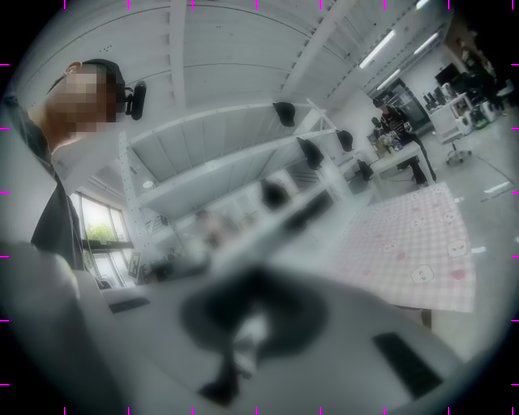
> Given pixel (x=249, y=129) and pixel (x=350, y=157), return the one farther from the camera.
pixel (x=350, y=157)
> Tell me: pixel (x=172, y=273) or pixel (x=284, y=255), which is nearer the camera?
pixel (x=172, y=273)
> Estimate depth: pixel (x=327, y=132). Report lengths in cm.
approx. 107 cm
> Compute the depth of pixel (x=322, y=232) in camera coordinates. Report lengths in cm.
approx. 100 cm
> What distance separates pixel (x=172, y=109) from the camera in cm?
approx. 114 cm
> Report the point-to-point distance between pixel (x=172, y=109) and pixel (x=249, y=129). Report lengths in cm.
approx. 116 cm
